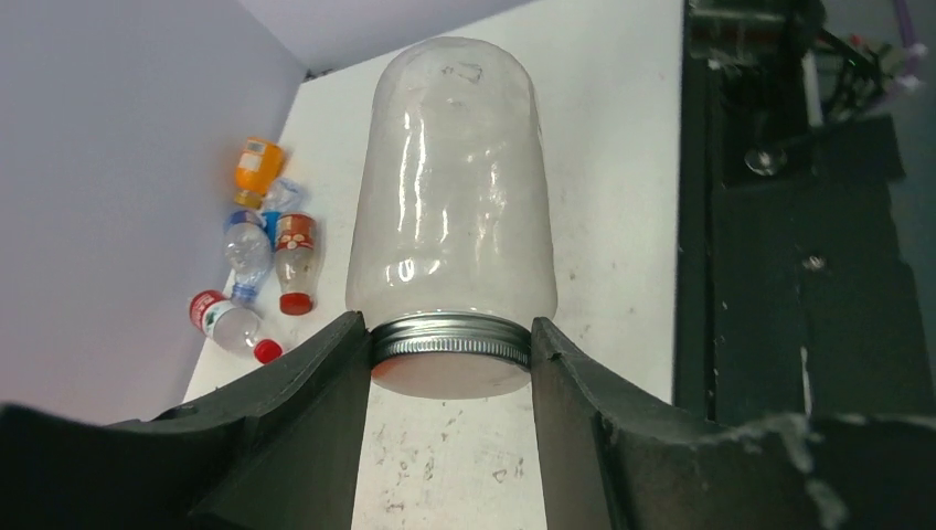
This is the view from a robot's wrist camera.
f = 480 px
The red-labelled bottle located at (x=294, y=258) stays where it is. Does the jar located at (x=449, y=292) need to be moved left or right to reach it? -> left
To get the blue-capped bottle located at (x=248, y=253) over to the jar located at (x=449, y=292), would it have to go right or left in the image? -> right
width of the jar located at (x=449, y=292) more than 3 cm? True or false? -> true
